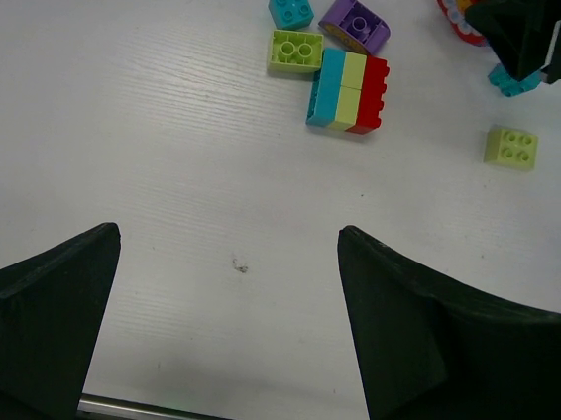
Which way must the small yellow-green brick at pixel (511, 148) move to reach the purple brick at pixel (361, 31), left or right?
left
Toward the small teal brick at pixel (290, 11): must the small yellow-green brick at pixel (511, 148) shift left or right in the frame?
left
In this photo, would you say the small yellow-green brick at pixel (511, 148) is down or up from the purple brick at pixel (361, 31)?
down
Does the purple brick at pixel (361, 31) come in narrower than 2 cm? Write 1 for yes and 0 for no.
0
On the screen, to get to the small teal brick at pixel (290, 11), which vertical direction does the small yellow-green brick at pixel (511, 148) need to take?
up
